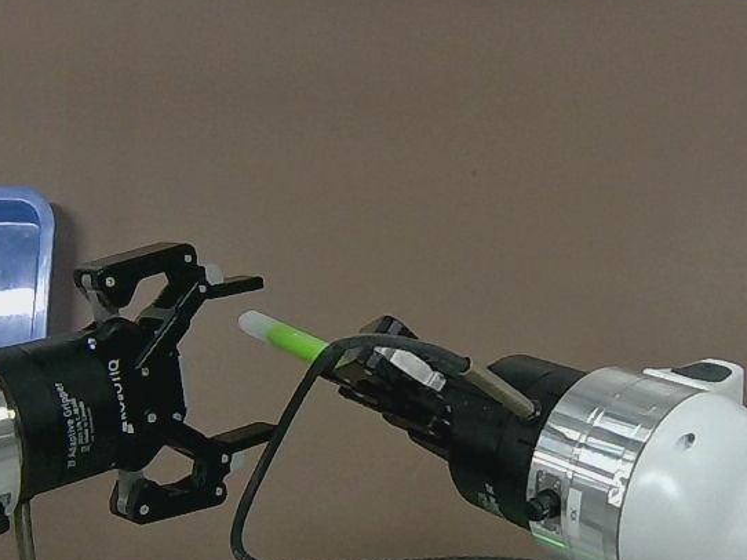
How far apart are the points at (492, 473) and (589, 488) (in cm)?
5.8
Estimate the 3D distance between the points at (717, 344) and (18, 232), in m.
0.664
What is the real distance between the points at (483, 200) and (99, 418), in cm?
50.9
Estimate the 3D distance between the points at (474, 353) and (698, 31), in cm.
39.0
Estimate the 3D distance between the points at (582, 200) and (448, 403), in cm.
51.3
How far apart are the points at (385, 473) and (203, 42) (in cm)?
45.9
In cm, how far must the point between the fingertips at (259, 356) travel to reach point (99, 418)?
13.3
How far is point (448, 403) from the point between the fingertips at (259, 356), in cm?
19.6
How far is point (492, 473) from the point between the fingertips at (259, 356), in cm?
22.9
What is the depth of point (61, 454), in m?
0.455
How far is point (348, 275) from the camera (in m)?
0.892
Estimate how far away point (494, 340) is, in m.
0.888
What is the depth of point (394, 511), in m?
0.860
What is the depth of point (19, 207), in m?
0.866
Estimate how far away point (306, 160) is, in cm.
90.8
